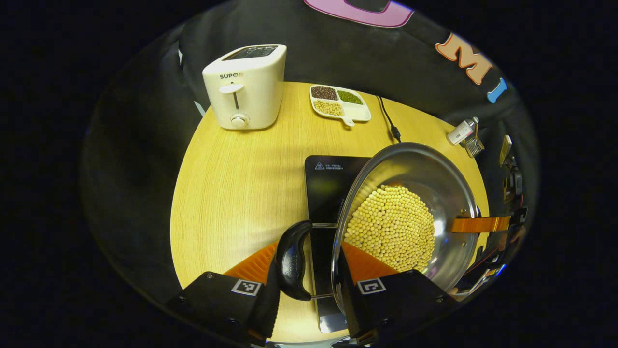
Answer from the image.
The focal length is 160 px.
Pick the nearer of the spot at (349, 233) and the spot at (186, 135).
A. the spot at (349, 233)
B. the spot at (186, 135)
A. the spot at (349, 233)
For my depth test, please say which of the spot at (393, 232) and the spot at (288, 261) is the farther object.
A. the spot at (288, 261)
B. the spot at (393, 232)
B. the spot at (393, 232)
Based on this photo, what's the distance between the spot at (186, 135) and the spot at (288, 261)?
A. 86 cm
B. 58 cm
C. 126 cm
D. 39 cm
B. 58 cm
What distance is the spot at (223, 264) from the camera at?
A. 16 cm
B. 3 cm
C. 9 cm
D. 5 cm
A. 16 cm
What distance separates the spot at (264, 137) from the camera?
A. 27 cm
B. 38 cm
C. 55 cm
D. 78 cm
A. 27 cm
